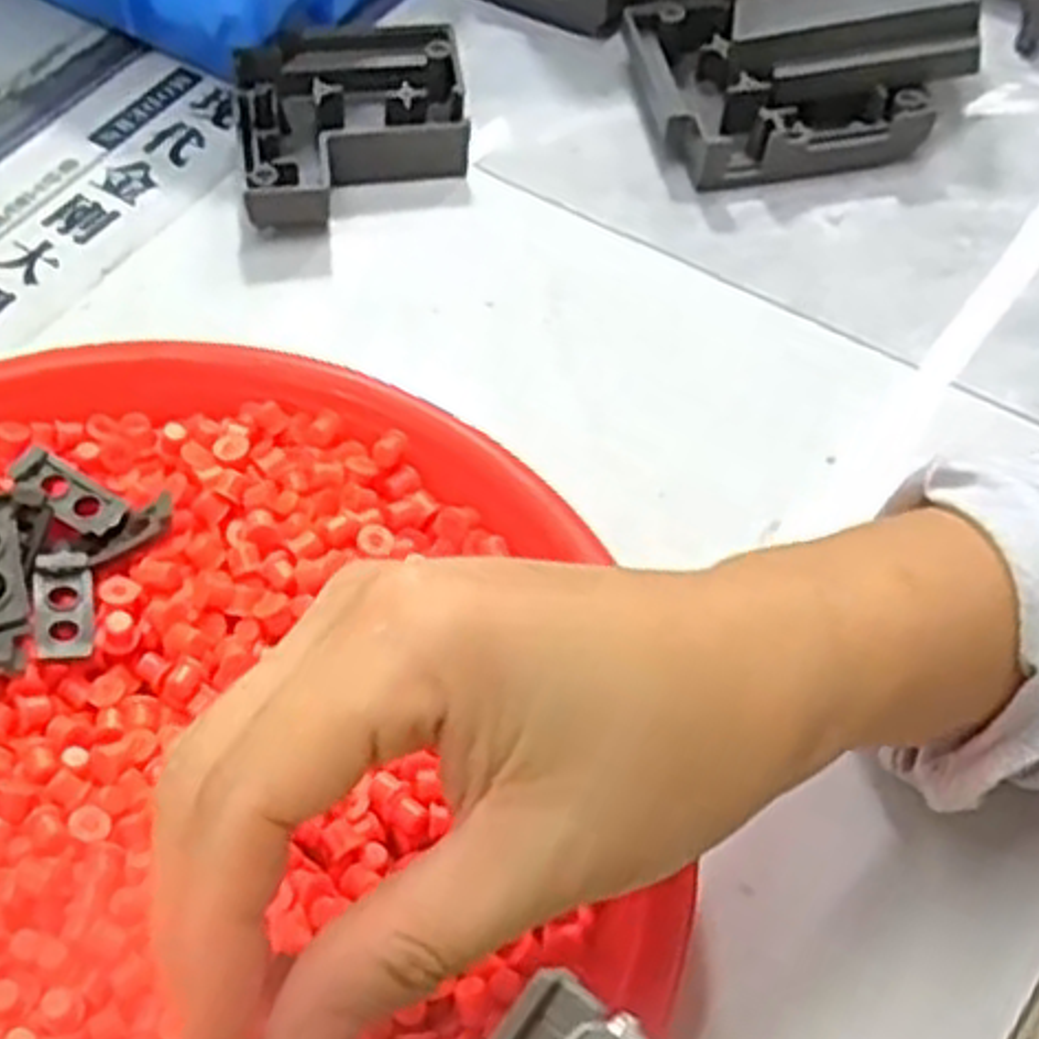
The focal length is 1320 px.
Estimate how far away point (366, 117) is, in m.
0.423
